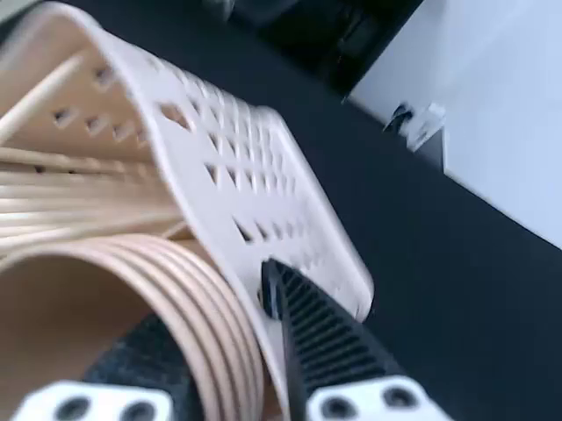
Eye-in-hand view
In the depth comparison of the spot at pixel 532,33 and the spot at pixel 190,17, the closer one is the spot at pixel 190,17.
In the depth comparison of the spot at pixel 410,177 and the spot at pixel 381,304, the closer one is the spot at pixel 381,304.
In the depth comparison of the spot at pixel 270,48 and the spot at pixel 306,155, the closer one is the spot at pixel 306,155.
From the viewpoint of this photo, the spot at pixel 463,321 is 34.5 cm away.
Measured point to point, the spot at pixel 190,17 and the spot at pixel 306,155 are 20.1 cm apart.
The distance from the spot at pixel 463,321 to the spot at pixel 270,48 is 35.0 cm.
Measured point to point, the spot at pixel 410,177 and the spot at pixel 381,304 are 17.2 cm apart.
